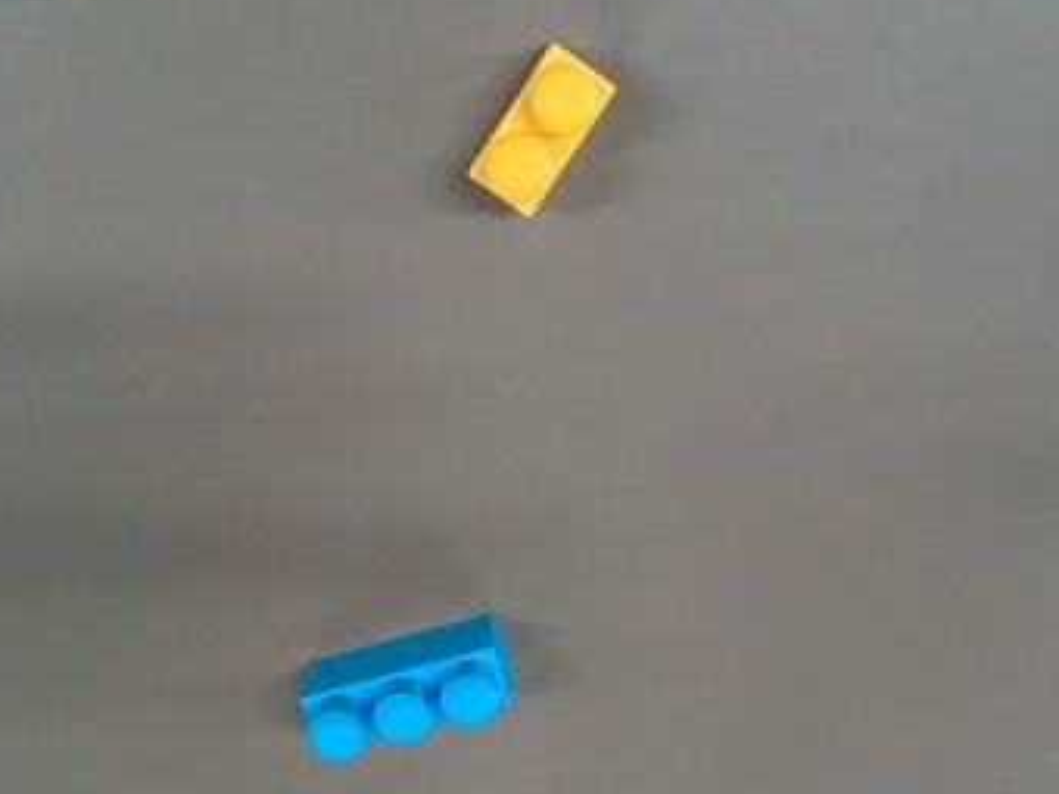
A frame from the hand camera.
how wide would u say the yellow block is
approximately 0.031 m
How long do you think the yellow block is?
approximately 0.060 m
